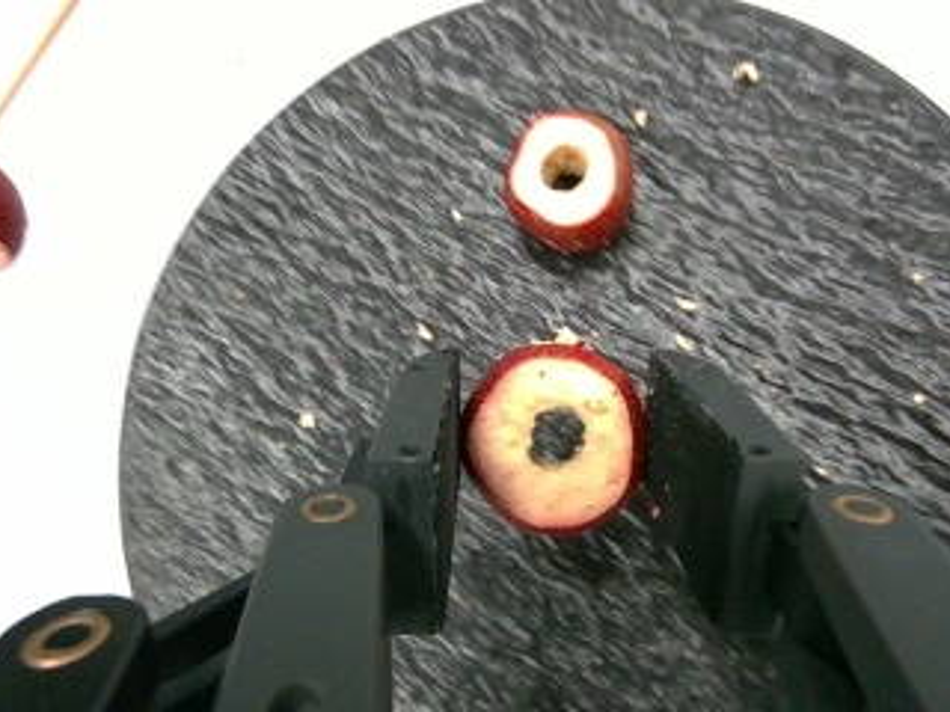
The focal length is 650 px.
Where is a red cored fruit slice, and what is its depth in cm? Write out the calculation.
Location: (574, 461)
Edge pixels: (553, 345), (553, 532)
Apparent size = 532 - 345 = 187 px
Physical size ~ 2.5 cm
Depth = focal length * physical size / apparent size = 650 * 2.5 / 187 = 8.7 cm
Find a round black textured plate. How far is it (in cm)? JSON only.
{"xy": [838, 229], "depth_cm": 13.9}
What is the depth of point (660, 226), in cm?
15.2
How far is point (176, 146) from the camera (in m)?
0.207
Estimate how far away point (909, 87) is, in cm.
13.5
